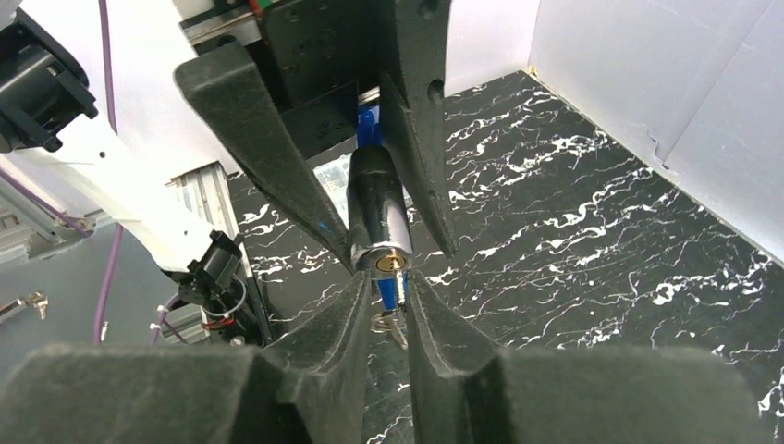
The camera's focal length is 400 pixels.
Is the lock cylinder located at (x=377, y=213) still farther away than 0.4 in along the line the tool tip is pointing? Yes
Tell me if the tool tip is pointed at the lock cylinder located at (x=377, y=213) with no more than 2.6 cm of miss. Yes
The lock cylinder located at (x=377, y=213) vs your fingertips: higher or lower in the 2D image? Higher
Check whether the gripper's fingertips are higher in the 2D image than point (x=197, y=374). Yes
